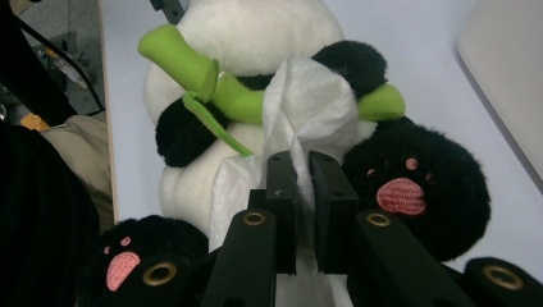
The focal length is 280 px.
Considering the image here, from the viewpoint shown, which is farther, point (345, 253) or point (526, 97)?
point (526, 97)

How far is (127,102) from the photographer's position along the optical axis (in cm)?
26.5

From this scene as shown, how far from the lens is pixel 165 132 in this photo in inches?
5.81

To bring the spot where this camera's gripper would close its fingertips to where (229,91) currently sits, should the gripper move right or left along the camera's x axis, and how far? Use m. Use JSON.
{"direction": "left", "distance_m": 0.029}

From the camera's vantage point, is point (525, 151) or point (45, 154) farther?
point (45, 154)

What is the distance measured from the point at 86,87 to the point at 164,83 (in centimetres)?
122.3

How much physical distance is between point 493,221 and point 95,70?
1424 millimetres

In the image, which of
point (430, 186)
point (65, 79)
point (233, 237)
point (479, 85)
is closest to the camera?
point (233, 237)

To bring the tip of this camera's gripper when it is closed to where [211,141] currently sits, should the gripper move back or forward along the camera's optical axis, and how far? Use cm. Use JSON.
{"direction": "forward", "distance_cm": 3.0}

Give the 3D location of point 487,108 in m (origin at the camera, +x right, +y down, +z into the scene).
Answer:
(0.182, -0.039, 0.232)

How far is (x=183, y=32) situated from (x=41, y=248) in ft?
0.901

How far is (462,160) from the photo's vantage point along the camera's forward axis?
0.091 metres

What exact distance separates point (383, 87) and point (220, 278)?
0.113 metres

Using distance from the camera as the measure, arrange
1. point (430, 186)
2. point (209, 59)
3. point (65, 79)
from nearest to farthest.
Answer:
point (430, 186), point (209, 59), point (65, 79)

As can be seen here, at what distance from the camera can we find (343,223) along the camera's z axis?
0.075m

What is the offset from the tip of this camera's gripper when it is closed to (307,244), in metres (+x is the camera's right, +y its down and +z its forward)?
(0.003, 0.021, -0.022)

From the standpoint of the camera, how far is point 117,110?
0.863 ft

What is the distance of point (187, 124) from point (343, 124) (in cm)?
7.8

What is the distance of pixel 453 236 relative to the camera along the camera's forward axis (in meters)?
0.092

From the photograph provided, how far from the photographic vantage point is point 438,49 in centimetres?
26.0

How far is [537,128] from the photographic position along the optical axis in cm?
19.1

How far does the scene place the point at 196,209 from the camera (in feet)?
0.406

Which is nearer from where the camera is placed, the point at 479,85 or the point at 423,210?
the point at 423,210

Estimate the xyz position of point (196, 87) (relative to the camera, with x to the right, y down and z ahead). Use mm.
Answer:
(-34, -31, 129)

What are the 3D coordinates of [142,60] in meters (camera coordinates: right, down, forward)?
(-0.131, -0.096, 0.283)

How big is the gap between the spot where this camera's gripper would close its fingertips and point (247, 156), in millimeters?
21
